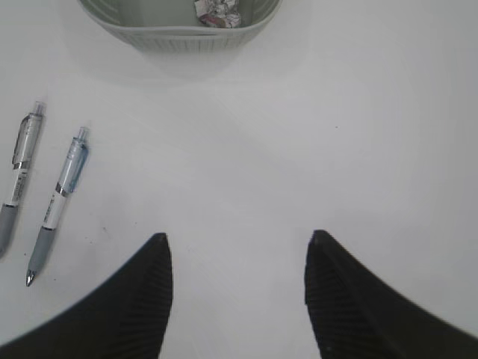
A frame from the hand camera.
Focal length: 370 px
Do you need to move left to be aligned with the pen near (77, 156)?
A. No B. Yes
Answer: B. Yes
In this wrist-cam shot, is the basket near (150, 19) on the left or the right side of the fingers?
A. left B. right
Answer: A. left
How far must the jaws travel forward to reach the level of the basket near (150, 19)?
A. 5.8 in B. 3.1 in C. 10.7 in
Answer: C. 10.7 in
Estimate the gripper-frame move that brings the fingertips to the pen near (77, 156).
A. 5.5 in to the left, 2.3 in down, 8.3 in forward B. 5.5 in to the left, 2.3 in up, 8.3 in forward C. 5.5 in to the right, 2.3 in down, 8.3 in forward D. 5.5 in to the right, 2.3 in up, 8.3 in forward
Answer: A. 5.5 in to the left, 2.3 in down, 8.3 in forward
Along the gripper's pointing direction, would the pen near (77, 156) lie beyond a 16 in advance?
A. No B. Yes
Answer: A. No
